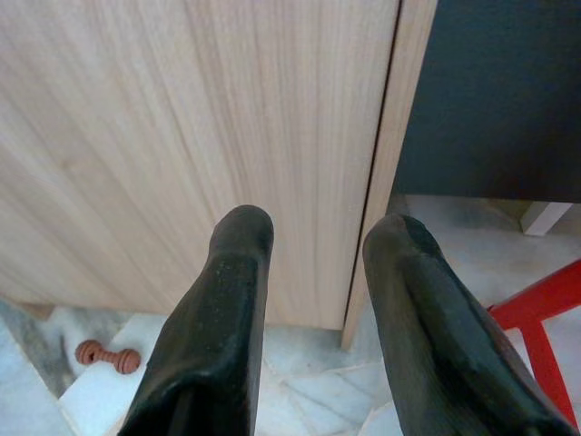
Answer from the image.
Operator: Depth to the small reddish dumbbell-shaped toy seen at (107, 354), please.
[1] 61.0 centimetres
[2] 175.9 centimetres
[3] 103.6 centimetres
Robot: [1] 61.0 centimetres
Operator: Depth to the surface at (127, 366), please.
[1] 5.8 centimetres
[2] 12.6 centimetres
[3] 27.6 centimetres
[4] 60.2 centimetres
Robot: [4] 60.2 centimetres
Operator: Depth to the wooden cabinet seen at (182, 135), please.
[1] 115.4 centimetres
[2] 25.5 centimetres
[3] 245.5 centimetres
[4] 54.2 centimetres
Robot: [2] 25.5 centimetres
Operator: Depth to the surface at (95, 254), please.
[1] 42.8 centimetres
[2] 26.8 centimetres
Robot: [1] 42.8 centimetres
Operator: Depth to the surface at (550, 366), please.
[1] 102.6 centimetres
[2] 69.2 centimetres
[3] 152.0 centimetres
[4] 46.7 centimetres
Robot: [4] 46.7 centimetres
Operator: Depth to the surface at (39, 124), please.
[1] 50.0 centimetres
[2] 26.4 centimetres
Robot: [2] 26.4 centimetres
